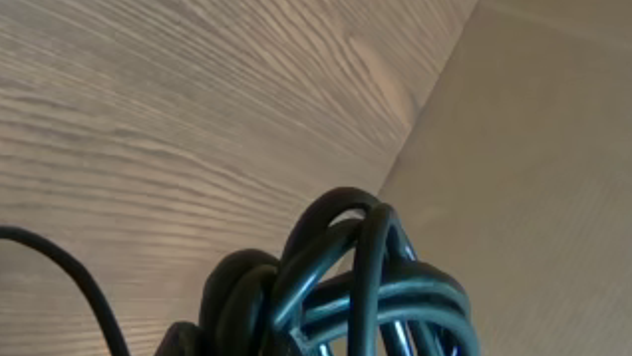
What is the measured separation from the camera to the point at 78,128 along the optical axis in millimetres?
400

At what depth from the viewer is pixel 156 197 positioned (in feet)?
1.617

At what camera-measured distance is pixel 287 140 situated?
2.012ft

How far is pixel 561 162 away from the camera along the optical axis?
0.770 meters

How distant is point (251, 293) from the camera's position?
101 mm

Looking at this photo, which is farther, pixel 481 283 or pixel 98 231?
pixel 481 283

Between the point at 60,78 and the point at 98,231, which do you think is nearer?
the point at 60,78

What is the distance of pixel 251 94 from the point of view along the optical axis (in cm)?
53.3

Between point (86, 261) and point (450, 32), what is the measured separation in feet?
1.780

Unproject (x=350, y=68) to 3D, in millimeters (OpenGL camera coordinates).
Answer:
(34, 110, -650)

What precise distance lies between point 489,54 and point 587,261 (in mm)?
269

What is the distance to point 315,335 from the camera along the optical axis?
0.102 meters

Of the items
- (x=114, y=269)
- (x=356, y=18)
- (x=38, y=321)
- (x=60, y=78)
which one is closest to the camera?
(x=60, y=78)

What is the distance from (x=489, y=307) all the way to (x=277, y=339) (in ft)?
2.375

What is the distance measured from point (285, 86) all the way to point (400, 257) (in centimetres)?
46.5

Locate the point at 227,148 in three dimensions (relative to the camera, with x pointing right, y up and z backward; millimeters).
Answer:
(-75, 25, -540)

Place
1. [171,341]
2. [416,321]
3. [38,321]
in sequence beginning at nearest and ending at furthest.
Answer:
[171,341] → [416,321] → [38,321]

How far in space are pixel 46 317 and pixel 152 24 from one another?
22.1 cm

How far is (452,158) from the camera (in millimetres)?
822

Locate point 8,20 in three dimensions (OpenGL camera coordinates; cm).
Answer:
(-16.5, 8.4, -32.6)

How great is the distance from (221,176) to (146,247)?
0.294ft

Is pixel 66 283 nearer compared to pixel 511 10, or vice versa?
pixel 66 283

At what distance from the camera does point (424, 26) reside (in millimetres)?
745
